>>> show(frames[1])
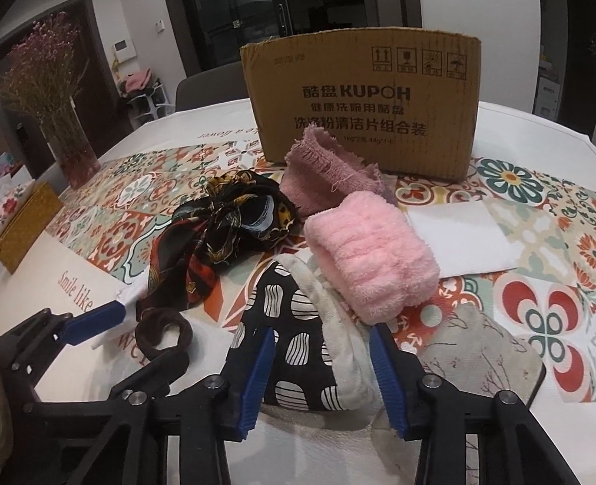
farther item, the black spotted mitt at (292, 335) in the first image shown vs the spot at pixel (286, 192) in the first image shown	the spot at pixel (286, 192) in the first image shown
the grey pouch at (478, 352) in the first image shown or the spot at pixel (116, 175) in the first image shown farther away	the spot at pixel (116, 175) in the first image shown
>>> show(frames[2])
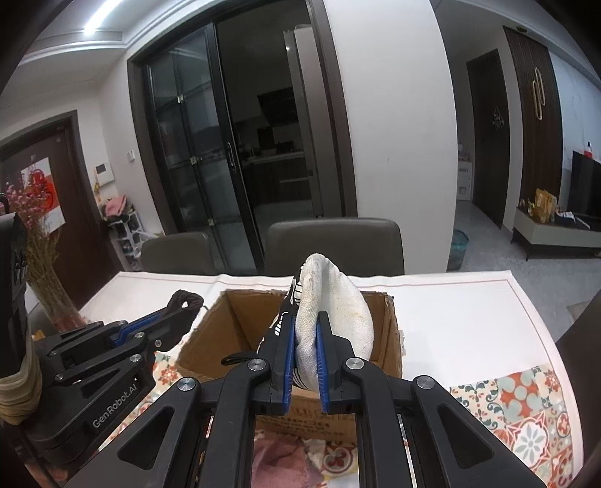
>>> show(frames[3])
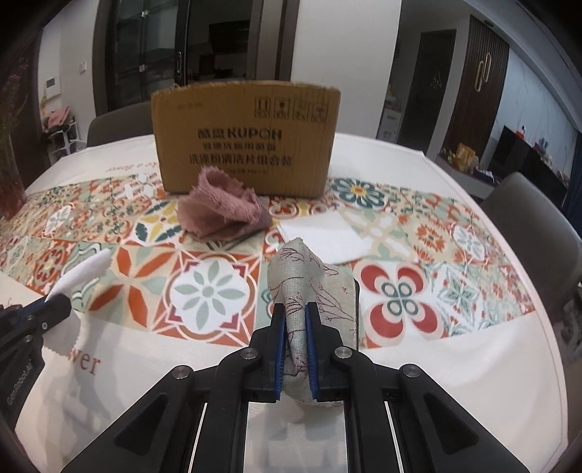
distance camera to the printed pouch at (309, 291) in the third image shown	11.6 centimetres
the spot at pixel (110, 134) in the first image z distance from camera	159.5 centimetres
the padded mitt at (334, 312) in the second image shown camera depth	13.5 centimetres
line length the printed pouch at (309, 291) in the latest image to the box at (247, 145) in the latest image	20.0 centimetres
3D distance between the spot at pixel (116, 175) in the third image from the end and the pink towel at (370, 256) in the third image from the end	60.6 centimetres
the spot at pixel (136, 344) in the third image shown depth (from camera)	13.9 centimetres
